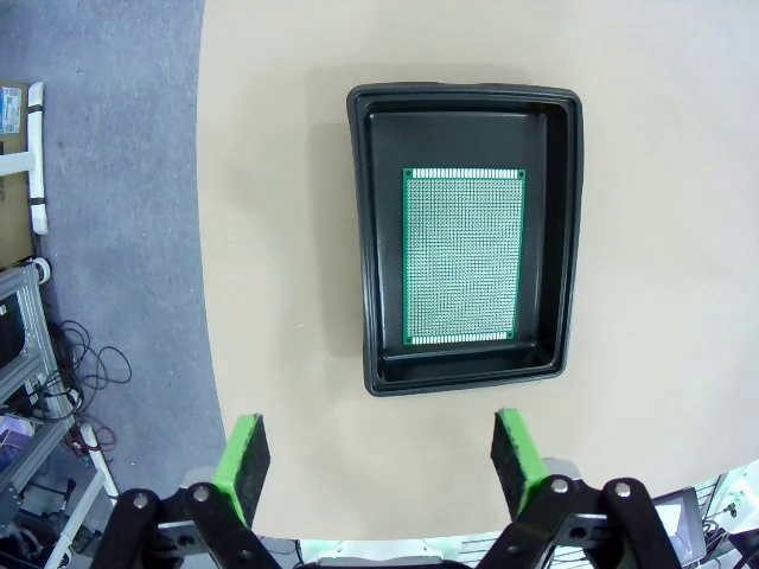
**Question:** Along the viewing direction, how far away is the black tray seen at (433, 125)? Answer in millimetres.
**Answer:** That's 244 millimetres.

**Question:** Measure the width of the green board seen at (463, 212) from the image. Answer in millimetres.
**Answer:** About 79 millimetres, judging by the image.

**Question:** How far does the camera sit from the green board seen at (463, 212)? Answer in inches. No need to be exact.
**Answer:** Approximately 10 inches.

